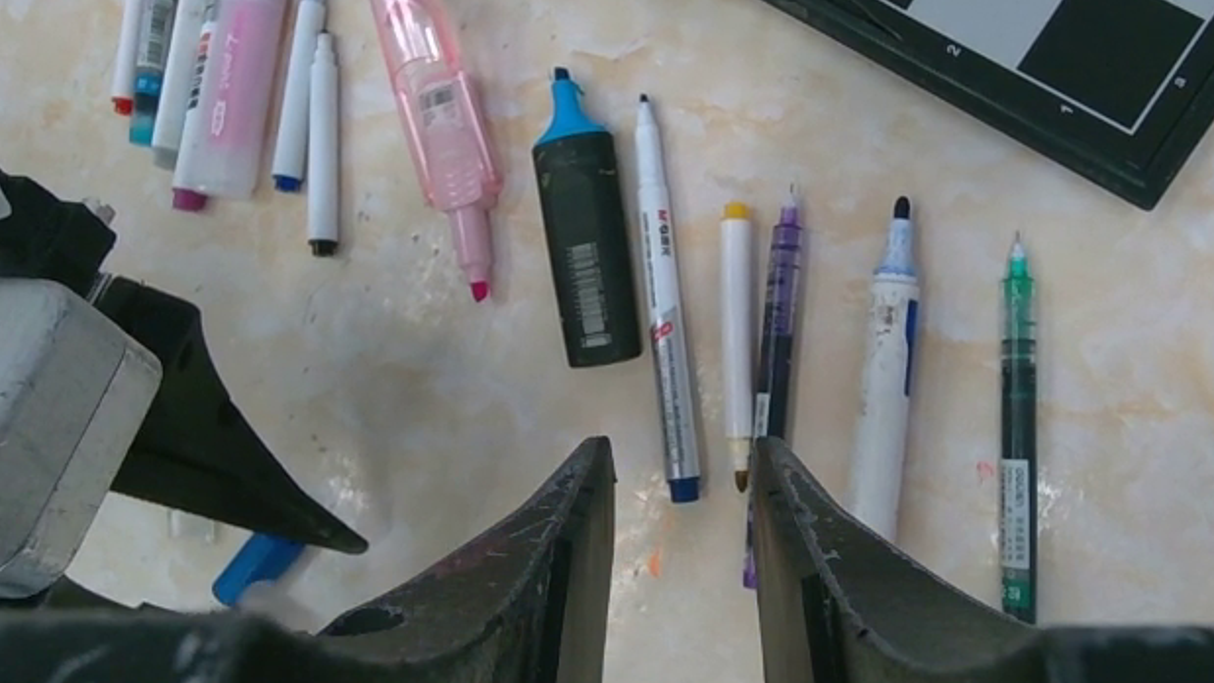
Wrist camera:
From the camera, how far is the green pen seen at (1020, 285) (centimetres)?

The camera is 24.4 cm from the green pen seen at (1020, 285).

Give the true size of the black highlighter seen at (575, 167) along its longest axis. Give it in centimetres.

I'd say 10.0 cm.

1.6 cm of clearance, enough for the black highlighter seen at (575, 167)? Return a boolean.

False

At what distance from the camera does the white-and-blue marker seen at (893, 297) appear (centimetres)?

I'd estimate 24.5 cm.

